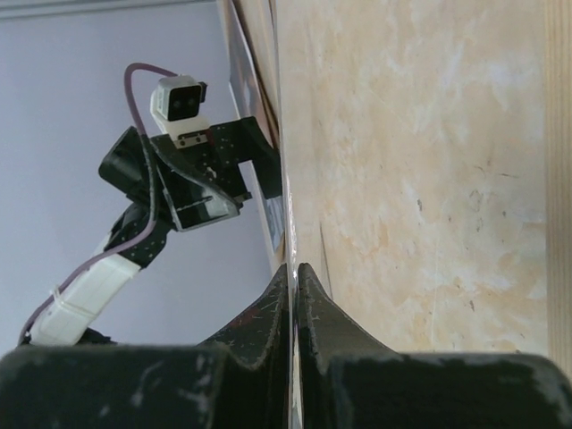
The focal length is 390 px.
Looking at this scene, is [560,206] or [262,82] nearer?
[560,206]

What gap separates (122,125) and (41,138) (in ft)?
0.56

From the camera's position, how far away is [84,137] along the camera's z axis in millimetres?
880

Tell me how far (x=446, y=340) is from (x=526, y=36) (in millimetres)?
151

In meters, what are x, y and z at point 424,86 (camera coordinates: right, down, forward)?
(0.064, -0.059, 0.175)

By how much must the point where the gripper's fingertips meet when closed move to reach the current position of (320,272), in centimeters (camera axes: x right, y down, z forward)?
(3.6, 4.5, 29.6)

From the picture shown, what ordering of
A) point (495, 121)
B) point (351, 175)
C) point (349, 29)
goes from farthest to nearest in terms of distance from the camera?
point (351, 175), point (349, 29), point (495, 121)

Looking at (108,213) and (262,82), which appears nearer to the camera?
(262,82)

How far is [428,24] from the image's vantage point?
0.530 ft

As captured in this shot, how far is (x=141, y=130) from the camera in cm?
46.1

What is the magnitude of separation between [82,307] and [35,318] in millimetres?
83

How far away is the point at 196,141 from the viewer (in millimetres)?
438

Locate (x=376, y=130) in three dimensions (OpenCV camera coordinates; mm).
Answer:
(55, -51, 232)

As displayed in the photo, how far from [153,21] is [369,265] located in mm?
828

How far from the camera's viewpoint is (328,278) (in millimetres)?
419

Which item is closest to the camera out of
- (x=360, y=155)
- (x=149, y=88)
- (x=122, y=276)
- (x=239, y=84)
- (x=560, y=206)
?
(x=560, y=206)

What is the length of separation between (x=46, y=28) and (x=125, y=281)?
64.3 cm

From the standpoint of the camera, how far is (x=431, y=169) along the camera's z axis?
184 millimetres

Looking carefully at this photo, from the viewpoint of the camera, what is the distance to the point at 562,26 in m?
0.10

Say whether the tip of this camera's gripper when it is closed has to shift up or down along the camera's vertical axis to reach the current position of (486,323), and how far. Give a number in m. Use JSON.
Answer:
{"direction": "down", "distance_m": 0.027}

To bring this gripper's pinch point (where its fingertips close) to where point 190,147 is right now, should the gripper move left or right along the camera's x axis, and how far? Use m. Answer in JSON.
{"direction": "left", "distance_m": 0.109}

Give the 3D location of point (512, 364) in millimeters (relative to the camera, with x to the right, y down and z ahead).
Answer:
(19, 13, 32)

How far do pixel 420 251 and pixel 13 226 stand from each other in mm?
948

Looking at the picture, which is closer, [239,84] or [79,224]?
[239,84]

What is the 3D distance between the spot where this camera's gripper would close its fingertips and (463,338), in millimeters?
101

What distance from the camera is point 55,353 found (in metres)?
0.03

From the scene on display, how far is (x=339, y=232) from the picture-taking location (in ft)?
1.14
